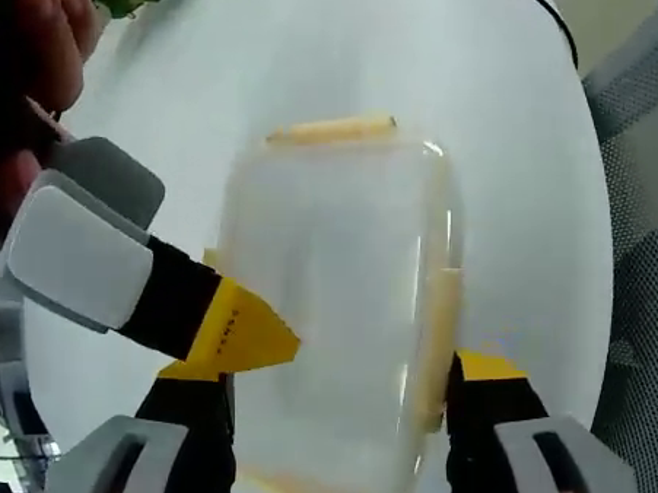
Range to pixel (594, 309)? A rough figure will do.
=> 13 cm.
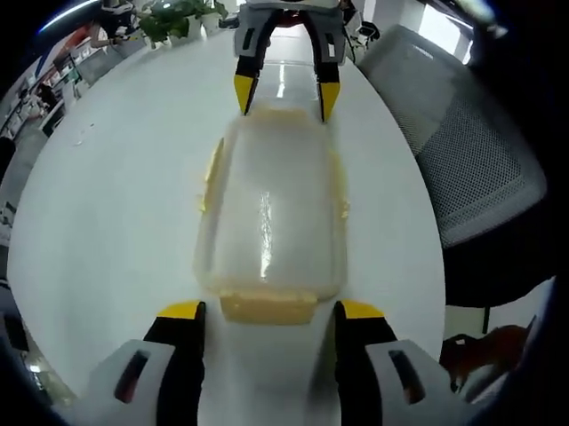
Range to pixel (304, 113)? A rough figure will do.
=> 20 cm.
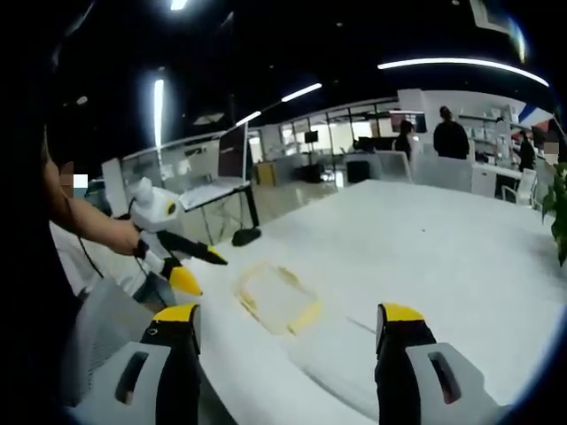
Range to pixel (415, 304)? A rough figure will do.
=> 23 cm.
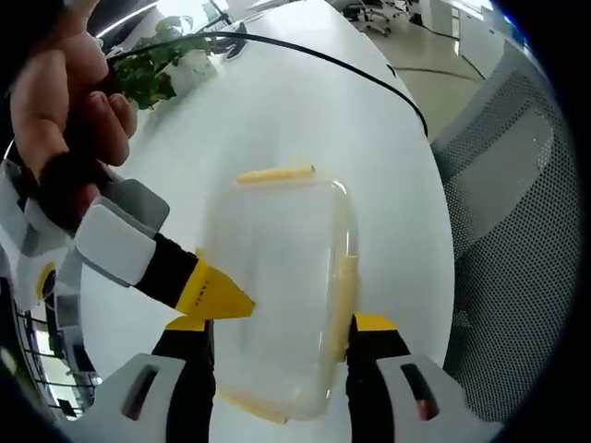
Range to pixel (128, 249)? A rough figure will do.
=> 6 cm.
